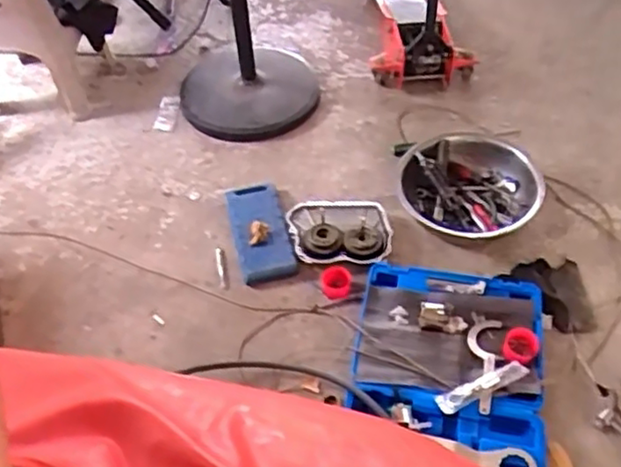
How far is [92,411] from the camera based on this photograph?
50.4 cm

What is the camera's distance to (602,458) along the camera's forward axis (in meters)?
1.371

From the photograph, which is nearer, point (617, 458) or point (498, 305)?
point (617, 458)

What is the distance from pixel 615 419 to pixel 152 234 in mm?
1208

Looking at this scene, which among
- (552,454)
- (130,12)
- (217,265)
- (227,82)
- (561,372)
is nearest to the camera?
(552,454)

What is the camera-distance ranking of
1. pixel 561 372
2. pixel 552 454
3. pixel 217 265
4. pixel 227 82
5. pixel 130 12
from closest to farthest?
1. pixel 552 454
2. pixel 561 372
3. pixel 217 265
4. pixel 227 82
5. pixel 130 12

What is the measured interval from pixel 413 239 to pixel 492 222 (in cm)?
21.9

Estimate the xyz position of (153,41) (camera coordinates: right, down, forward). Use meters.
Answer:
(-0.560, -0.681, 2.344)

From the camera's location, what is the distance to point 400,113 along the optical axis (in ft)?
7.094

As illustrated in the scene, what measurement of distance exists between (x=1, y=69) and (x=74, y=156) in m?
0.517

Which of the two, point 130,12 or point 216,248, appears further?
point 130,12

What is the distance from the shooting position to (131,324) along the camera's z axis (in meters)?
1.614

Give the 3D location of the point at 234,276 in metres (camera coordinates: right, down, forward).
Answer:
(-0.195, 0.110, 1.695)

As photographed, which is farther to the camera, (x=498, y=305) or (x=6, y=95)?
(x=6, y=95)

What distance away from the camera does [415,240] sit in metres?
1.787

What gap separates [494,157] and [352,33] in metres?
0.772

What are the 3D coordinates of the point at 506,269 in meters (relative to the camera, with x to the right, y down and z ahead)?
(0.508, 0.093, 1.741)

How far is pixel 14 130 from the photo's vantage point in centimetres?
210.4

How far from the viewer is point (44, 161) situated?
2.018 metres

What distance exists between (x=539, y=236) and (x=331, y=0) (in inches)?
49.53

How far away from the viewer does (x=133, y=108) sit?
7.296 ft

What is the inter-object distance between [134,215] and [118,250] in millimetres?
122

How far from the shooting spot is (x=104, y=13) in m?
1.967
